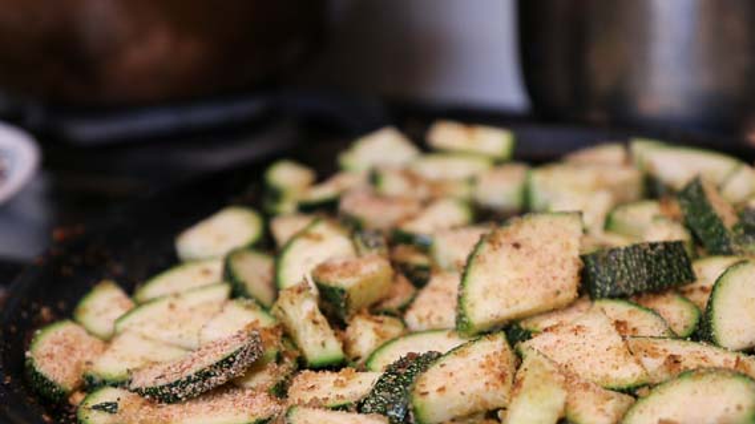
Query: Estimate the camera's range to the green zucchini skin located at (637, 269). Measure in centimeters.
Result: 48.3 centimeters
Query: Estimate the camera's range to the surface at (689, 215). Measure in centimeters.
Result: 52.2 centimeters
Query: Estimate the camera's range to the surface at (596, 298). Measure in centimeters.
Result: 48.8 centimeters
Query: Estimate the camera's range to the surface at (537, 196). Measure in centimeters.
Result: 57.0 centimeters
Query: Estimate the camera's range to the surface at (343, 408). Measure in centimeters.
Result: 45.0 centimeters
